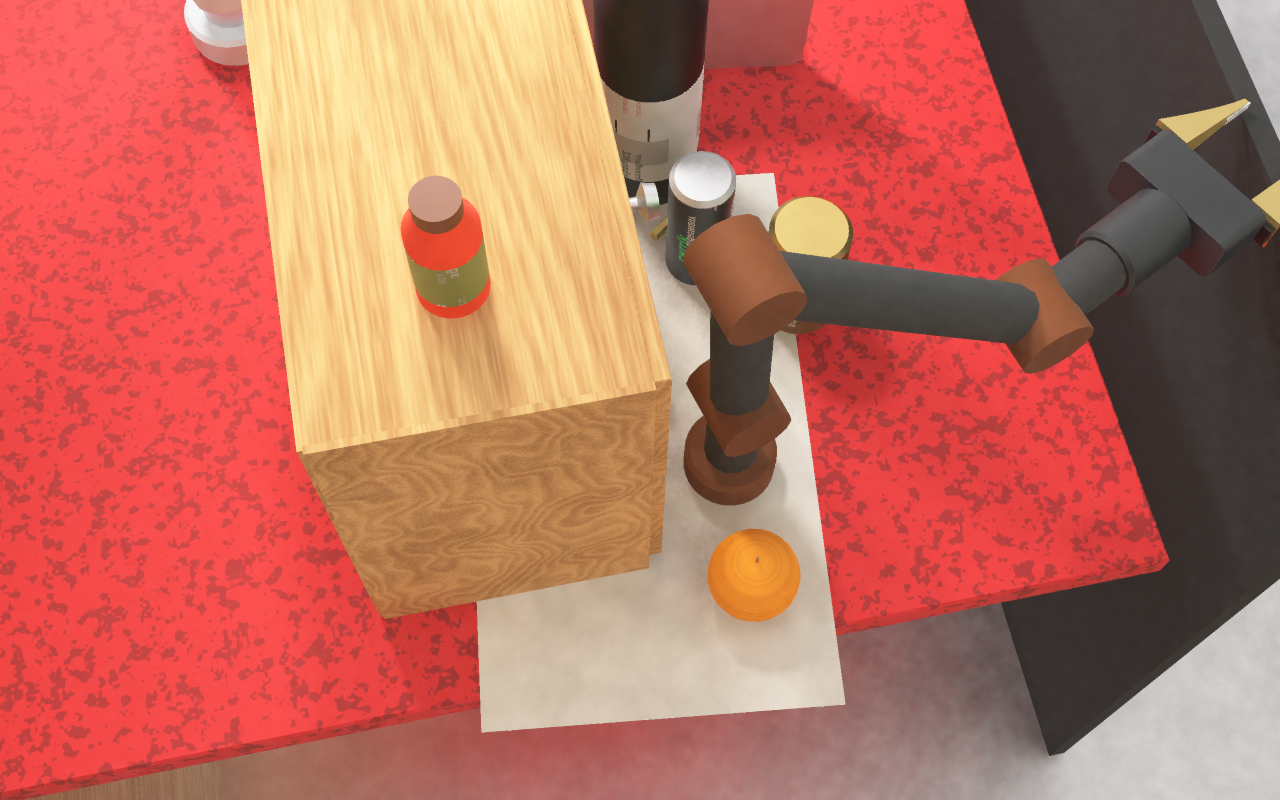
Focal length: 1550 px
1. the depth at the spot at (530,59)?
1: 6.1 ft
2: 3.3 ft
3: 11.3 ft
2: 3.3 ft
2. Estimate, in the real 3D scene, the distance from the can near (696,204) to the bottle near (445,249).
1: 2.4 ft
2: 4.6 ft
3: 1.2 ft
3: 1.2 ft
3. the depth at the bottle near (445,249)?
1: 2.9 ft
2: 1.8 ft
1: 2.9 ft
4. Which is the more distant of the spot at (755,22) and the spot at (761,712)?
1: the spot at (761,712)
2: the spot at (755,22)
1: the spot at (761,712)
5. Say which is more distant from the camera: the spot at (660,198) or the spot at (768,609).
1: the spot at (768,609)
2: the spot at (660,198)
2: the spot at (660,198)
